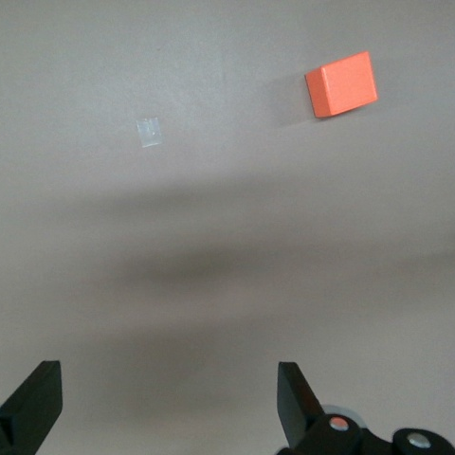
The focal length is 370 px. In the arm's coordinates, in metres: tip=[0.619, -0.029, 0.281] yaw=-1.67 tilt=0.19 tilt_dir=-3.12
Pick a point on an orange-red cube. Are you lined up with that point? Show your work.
Orange-red cube: pixel (343, 84)
Spot straight below the gripper: (179, 219)
Gap right in the image ≈ 0.170 m
Gap up in the image ≈ 0.145 m
Image right, in the arm's axes = (cos(yaw), sin(yaw)) = (cos(-1.67), sin(-1.67)) = (-0.099, -0.995)
Image up, in the arm's axes = (-sin(yaw), cos(yaw)) = (0.995, -0.099)
Move = gap right × image right + gap up × image up = 0.170 × (-0.099, -0.995) + 0.145 × (0.995, -0.099) = (0.127, -0.184) m
New position = tip + move = (0.619, -0.029) + (0.127, -0.184) = (0.746, -0.213) m
Length of the move = √(0.127² + (-0.184)²) = 0.224 m
Lined up (within 0.02 m)? 0.224 ≥ 0.02, so no
